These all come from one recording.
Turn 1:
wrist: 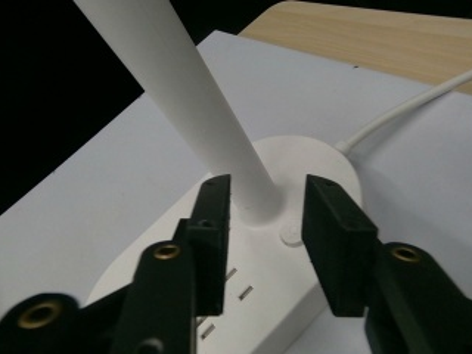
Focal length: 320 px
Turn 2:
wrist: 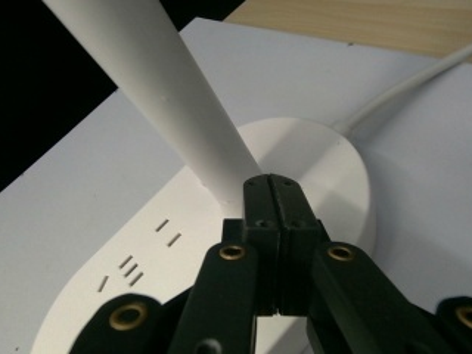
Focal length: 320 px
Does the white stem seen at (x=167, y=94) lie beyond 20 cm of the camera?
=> Nope
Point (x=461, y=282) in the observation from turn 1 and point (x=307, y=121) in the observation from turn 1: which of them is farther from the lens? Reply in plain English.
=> Point (x=307, y=121) in the observation from turn 1 is deeper.
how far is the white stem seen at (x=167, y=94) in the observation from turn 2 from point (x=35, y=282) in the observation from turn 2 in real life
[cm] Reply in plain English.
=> Approximately 20.3 cm.
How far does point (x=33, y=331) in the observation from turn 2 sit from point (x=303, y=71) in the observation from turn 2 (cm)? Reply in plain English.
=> roughly 24.7 cm
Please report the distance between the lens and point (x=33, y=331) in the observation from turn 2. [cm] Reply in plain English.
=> Looks like 19.7 cm.
